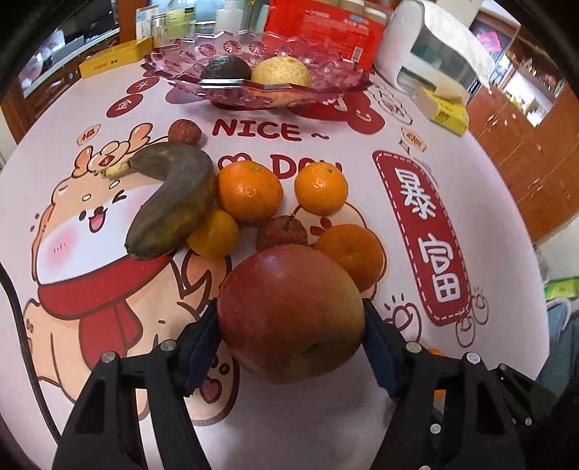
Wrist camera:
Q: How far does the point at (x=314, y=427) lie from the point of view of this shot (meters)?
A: 0.106 meters
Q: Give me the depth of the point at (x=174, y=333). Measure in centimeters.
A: 11.5 centimeters
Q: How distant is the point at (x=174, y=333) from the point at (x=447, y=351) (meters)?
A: 0.220 meters
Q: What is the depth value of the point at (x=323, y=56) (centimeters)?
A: 25.0 centimeters
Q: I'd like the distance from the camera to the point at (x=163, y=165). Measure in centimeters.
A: 13.2 centimeters
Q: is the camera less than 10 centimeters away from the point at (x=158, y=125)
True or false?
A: false
